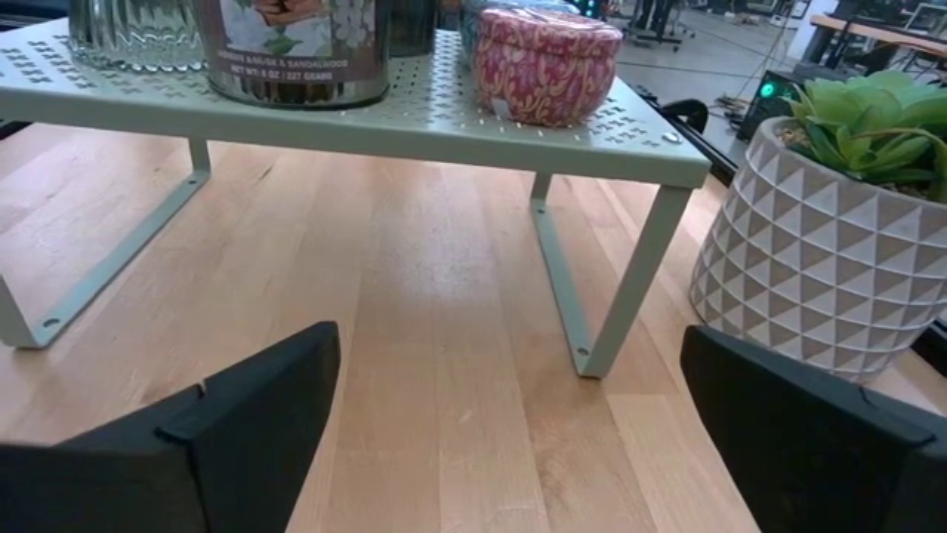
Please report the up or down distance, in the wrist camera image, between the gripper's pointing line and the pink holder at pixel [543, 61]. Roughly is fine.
up: 7 cm
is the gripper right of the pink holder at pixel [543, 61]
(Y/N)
N
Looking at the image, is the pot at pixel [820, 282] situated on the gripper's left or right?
right
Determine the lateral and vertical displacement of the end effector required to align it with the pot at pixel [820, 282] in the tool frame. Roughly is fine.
right: 18 cm, down: 4 cm
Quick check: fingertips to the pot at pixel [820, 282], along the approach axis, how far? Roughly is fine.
approx. 14 cm
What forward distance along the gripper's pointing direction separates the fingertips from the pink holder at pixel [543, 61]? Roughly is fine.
approx. 11 cm
